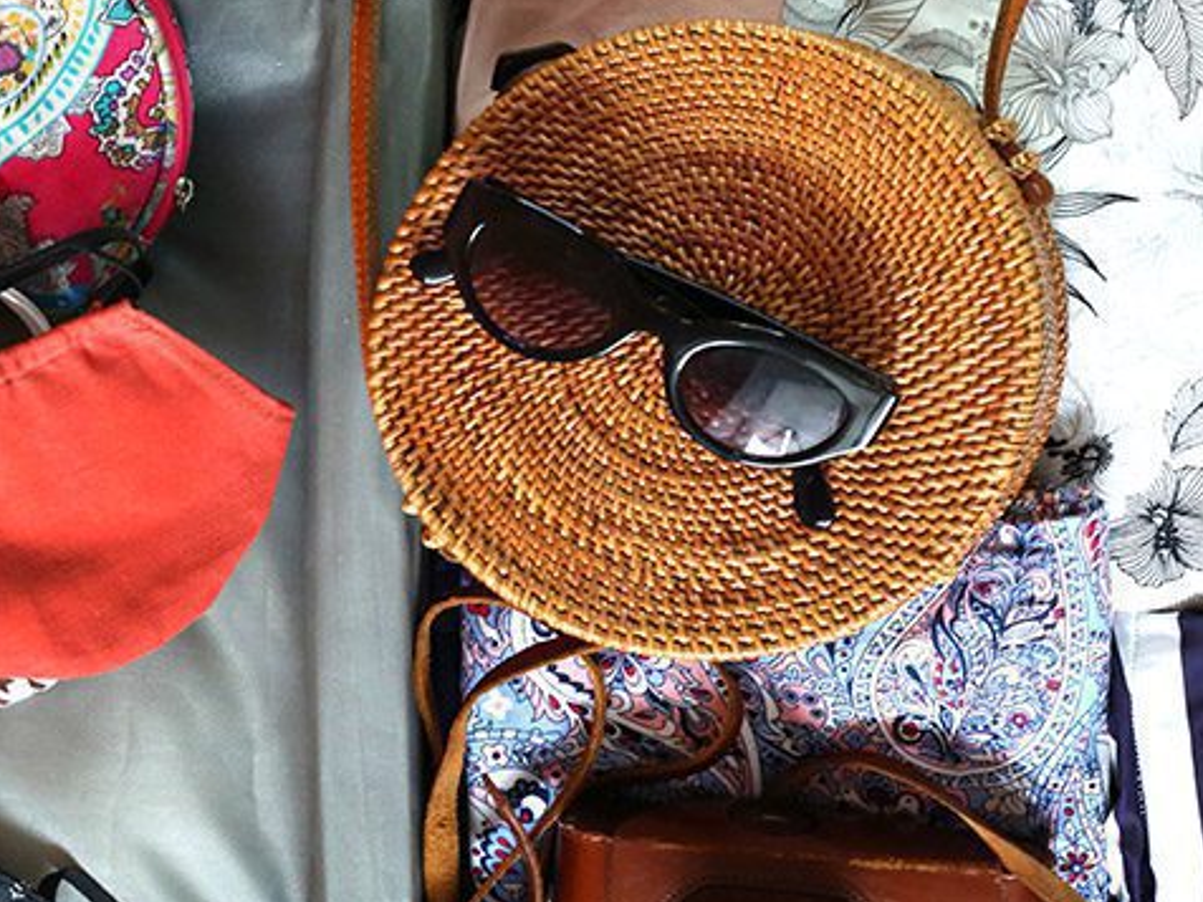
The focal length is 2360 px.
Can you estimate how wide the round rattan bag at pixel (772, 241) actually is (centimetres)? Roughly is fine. ~19 centimetres
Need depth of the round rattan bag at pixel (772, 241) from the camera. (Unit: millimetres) ~662 millimetres
